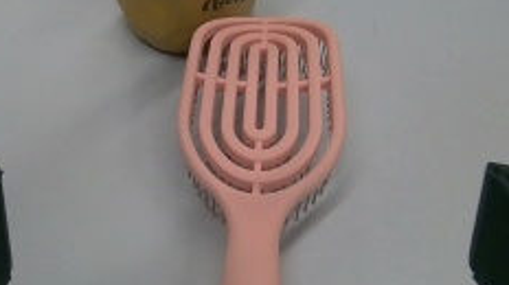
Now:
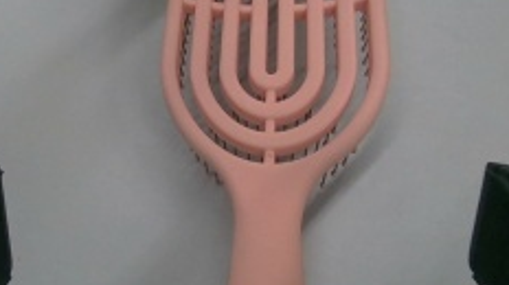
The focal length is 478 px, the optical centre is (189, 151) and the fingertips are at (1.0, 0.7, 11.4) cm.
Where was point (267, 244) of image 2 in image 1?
[253, 252]
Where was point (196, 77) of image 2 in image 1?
[203, 128]
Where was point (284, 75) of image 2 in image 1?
[268, 131]
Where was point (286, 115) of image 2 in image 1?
[270, 158]
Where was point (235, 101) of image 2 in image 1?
[232, 147]
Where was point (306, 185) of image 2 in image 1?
[284, 212]
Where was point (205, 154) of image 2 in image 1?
[206, 184]
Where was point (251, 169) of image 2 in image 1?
[242, 197]
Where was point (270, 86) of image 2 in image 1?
[258, 138]
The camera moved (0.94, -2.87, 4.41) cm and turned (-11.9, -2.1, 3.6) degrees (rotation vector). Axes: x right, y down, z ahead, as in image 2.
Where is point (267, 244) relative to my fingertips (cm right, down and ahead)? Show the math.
Same point in image 1: (253, 252)
Lens distortion: small
Corrected for the turn = (253, 252) rotated by (11.9, 2.1, -3.6) degrees = (272, 147)
Parallax in y = 147 − 244 = -97 px
Pixels from centre = 147 − 151 = -4 px
Depth = (focal length × move down − pixels from centre × move ahead) / parallax = (478 × (-2.87) − (-4) × 4.41) / (-97) = (-1371.86 − (-17.64)) / (-97) = -1354.22 / (-97) = 14.0 cm
Right of the camera = (x − centre x) × depth / focal length = (267 − 189) × 14.0 / 478 = 2.3 cm
Down from the camera = (y − centre y) × depth / focal length = (244 − 151) × 14.0 / 478 = 2.7 cm
From the fingertips = (right, down, depth) − fingertips = (2.3, 2.7, 14.0) − (1.0, 0.7, 11.4) = (1.3, 2.0, 2.6) cm
Between the fingers? no
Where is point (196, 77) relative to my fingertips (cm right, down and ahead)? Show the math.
Same point in image 1: (203, 128)
Lens distortion: small
Corrected for the turn = (203, 128) rotated by (11.9, 2.1, -3.6) degrees = (217, 24)
Parallax in y = 24 − 77 = -53 px
Pixels from centre = 24 − 151 = -127 px
Depth = (focal length × move down − pixels from centre × move ahead) / parallax = (478 × (-2.87) − (-127) × 4.41) / (-53) = (-1371.86 − (-560.07)) / (-53) = -811.79 / (-53) = 15.3 cm
Right of the camera = (x − centre x) × depth / focal length = (196 − 189) × 15.3 / 478 = 0.2 cm
Down from the camera = (y − centre y) × depth / focal length = (77 − 151) × 15.3 / 478 = -2.4 cm
From the fingertips = (right, down, depth) − fingertips = (0.2, -2.4, 15.3) − (1.0, 0.7, 11.4) = (-0.8, -3.1, 3.9) cm
Between the fingers? no
